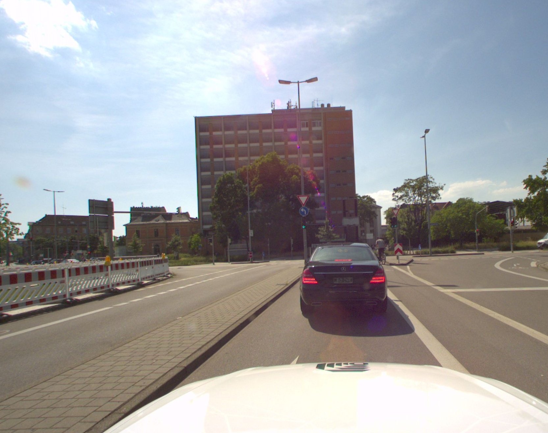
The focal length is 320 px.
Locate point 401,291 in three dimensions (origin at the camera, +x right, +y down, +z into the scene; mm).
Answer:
(3825, 2211, 8898)

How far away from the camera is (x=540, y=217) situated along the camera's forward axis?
4360cm

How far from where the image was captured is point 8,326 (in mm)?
8340

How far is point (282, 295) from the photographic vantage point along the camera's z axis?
361 inches

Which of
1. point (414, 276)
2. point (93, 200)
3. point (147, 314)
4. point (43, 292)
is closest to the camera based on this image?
point (147, 314)

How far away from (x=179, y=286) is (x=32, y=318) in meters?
5.53

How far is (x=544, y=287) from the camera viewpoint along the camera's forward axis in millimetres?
8272

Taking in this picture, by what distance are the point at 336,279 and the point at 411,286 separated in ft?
18.1

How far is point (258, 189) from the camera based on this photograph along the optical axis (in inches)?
2344

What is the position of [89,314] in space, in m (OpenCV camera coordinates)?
(-4.52, 2.47, 9.04)

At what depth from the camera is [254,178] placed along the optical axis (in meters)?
67.8

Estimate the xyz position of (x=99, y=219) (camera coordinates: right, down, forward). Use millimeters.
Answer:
(-13742, 360, 29655)

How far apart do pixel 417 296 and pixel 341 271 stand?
11.9 ft

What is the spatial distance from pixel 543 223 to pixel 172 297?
182ft

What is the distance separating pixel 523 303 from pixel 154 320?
26.9 ft

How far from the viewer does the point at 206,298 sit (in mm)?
9736

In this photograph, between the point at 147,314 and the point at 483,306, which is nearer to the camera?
the point at 483,306

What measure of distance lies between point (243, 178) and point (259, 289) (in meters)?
58.3

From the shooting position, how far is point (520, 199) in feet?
156

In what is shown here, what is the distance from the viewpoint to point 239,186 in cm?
6167

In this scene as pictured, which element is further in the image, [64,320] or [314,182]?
[314,182]

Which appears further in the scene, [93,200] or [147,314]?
[93,200]

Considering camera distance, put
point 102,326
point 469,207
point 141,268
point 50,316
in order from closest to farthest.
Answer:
point 102,326 < point 50,316 < point 141,268 < point 469,207
